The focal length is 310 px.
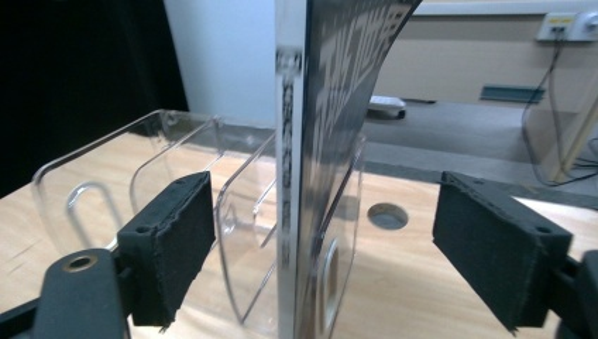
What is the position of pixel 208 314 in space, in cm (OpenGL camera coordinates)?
(-8.5, -13.7, -28.8)

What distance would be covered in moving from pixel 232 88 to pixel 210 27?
33.6cm

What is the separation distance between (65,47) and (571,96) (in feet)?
6.78

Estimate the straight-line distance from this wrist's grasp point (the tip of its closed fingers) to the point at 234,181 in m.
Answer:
0.13

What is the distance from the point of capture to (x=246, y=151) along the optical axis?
33.3 cm

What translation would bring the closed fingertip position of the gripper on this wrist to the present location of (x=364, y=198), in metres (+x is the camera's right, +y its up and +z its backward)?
(0.080, -0.033, -0.299)

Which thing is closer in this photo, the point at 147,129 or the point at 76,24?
the point at 147,129

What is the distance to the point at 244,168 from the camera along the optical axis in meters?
0.24

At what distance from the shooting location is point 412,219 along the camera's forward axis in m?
0.37

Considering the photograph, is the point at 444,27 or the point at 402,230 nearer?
the point at 402,230

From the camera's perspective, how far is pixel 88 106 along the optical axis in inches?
58.04

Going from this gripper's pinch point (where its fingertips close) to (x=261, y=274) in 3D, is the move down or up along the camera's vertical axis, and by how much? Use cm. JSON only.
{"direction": "down", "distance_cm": 10.4}

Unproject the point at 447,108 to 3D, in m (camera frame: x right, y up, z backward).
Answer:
(0.971, 0.397, -1.984)

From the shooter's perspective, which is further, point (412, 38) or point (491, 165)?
point (491, 165)

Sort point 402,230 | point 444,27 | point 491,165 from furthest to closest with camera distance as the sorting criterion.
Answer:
point 491,165 → point 444,27 → point 402,230

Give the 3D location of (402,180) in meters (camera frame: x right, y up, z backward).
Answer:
(0.150, -0.016, -0.440)

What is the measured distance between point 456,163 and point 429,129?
335mm

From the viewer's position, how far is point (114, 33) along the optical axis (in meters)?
1.45

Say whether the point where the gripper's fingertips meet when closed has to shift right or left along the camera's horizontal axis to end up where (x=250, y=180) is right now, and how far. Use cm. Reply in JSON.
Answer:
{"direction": "left", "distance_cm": 4.9}

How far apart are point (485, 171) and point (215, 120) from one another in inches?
58.53

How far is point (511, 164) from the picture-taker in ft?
4.82

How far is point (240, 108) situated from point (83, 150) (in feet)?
5.33

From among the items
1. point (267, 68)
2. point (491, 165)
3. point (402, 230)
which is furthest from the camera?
point (267, 68)

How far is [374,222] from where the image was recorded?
377 mm

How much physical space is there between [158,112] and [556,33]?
4.377ft

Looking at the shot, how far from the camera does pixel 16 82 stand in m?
1.22

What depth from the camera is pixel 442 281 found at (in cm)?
30.1
